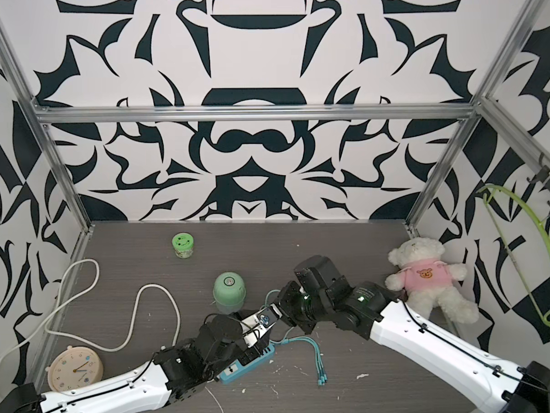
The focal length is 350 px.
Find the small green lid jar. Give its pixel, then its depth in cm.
(182, 242), 109.8 cm
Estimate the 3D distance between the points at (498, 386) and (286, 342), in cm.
53.9
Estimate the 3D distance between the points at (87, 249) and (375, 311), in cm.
98.9
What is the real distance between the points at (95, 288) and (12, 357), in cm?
26.7
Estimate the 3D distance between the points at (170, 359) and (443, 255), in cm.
89.5
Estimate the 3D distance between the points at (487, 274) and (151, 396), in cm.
89.9
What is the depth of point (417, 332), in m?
0.49
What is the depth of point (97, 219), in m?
1.25
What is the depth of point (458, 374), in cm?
45.1
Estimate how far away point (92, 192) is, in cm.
114.2
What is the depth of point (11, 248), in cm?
86.5
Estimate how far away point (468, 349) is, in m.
0.46
